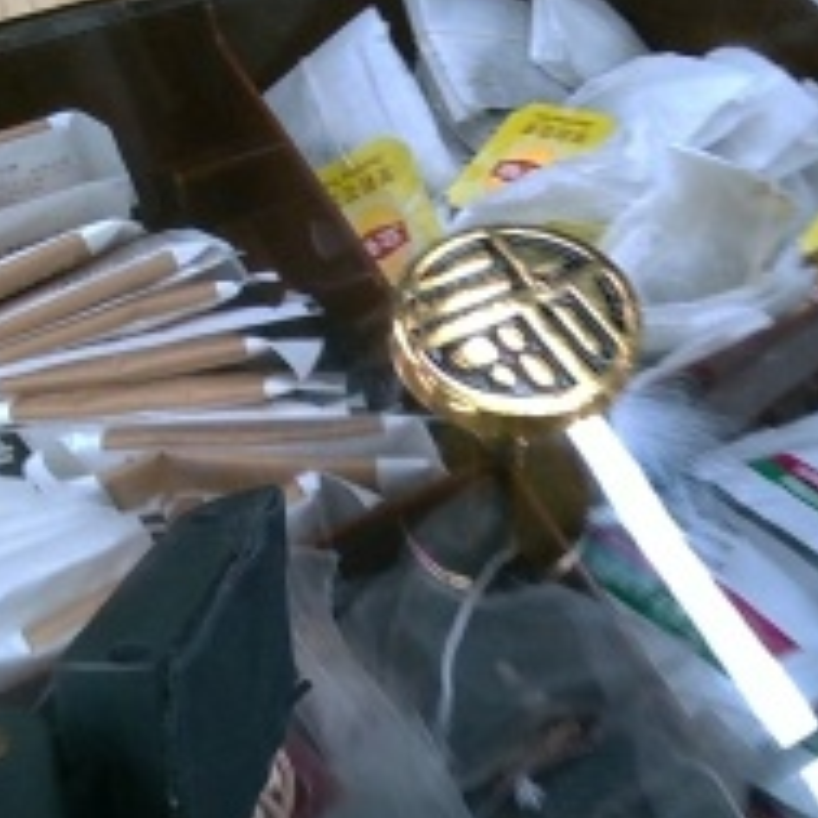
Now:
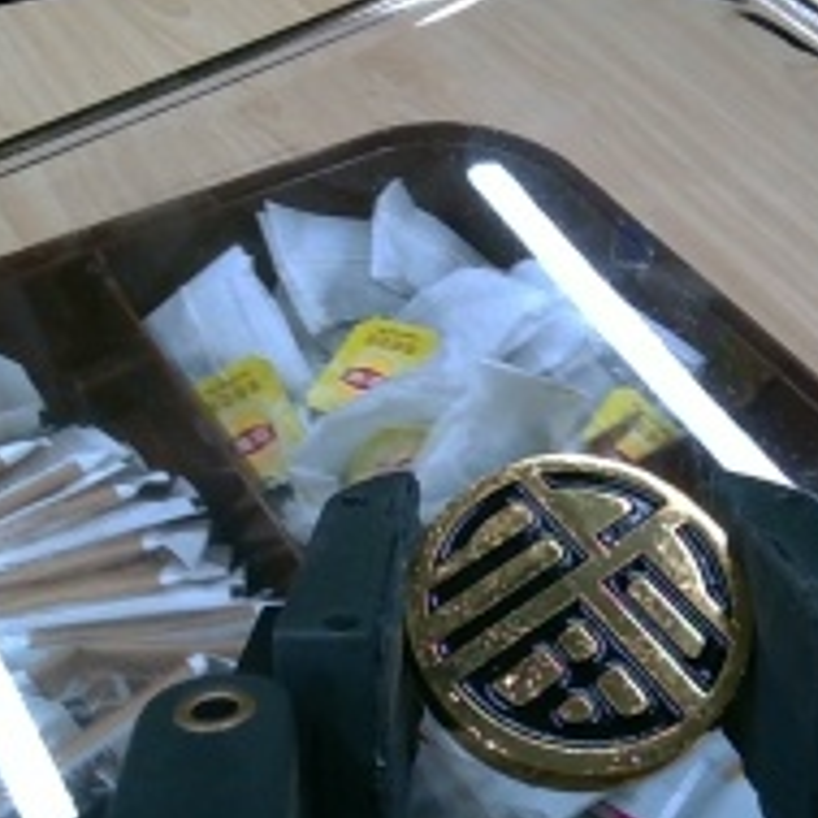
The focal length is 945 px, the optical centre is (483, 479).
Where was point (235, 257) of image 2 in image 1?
[369, 21]
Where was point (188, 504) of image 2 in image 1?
[301, 307]
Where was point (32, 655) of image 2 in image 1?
[105, 459]
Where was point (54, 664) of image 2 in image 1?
[132, 470]
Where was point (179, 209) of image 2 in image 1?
out of view
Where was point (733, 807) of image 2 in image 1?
out of view
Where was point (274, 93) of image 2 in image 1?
out of view
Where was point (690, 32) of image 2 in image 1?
out of view
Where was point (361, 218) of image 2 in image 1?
out of view
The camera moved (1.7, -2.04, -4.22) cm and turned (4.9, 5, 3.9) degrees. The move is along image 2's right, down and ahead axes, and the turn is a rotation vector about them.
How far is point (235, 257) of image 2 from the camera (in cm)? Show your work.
Match in image 1: (369, 21)
Lens distortion: small
With the camera's turn undone = (369, 21) rotated by (-4.9, -5, -3.9) degrees = (262, 122)
Shift in y = 122 − 257 = -135 px
Pixels from centre = 122 − 479 = -357 px
Depth = (focal length × move down − pixels from centre × move ahead) ÷ shift = (945 × (-2.04) − (-357) × (-4.22)) ÷ (-135) = (-1927.8 − 1506.54) ÷ (-135) = -3434.34 ÷ (-135) = 25.4 cm
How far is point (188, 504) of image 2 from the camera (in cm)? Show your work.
Match in image 1: (301, 307)
Lens distortion: small
With the camera's turn undone = (301, 307) rotated by (-4.9, -5, -3.9) degrees = (208, 402)
Shift in y = 402 − 504 = -102 px
Pixels from centre = 402 − 479 = -77 px
Depth = (focal length × move down − pixels from centre × move ahead) ÷ shift = (945 × (-2.04) − (-77) × (-4.22)) ÷ (-102) = (-1927.8 − 324.94) ÷ (-102) = -2252.74 ÷ (-102) = 22.1 cm
